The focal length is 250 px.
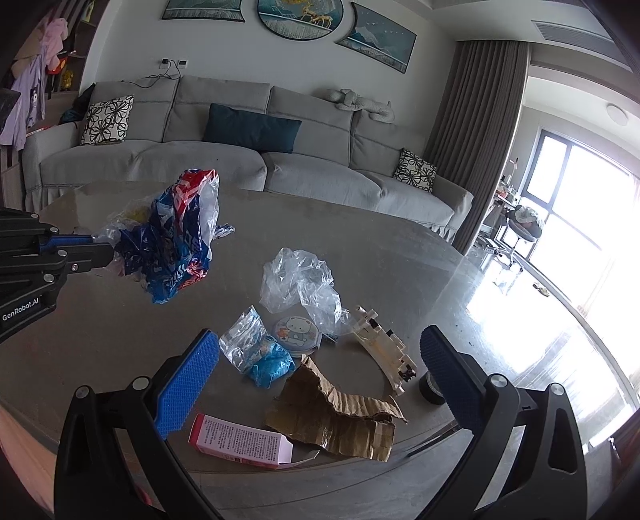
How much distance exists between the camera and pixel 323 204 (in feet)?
2.46

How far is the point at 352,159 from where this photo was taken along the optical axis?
1.90 meters

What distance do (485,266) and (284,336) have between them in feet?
8.40

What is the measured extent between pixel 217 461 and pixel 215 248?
327 millimetres

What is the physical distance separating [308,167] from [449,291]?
1120mm

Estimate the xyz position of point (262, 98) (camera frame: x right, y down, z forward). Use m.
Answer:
(-0.440, -1.261, 1.537)

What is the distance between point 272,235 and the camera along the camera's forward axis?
481 millimetres

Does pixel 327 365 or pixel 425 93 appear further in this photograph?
pixel 425 93

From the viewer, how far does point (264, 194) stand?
0.69m

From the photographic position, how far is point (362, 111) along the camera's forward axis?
1.78 metres

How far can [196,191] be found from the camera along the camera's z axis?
0.15 meters

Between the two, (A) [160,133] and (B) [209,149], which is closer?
(B) [209,149]

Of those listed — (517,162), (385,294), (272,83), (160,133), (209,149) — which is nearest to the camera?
(385,294)

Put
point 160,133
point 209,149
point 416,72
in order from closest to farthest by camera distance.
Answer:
1. point 209,149
2. point 160,133
3. point 416,72

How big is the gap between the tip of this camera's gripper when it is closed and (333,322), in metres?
0.15

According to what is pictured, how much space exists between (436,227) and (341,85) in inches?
58.68

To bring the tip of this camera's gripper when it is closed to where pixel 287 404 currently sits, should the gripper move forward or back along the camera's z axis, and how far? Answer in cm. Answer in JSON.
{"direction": "forward", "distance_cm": 6.8}

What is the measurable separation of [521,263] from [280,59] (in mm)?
3907

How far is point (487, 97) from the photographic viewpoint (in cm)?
154.2

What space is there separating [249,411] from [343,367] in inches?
4.64

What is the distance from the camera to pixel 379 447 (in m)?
0.17

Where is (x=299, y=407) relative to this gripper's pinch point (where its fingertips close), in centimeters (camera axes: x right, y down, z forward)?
(-1.9, 9.5, 6.8)

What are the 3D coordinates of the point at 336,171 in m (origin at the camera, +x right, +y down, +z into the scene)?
(0.104, -0.565, 1.442)

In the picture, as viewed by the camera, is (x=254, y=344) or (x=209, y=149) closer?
(x=254, y=344)

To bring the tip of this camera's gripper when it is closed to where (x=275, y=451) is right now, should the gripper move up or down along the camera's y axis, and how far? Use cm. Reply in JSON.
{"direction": "down", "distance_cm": 10.1}

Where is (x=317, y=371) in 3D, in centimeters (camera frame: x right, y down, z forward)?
(-0.2, 8.9, 19.1)

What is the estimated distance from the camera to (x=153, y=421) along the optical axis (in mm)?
47
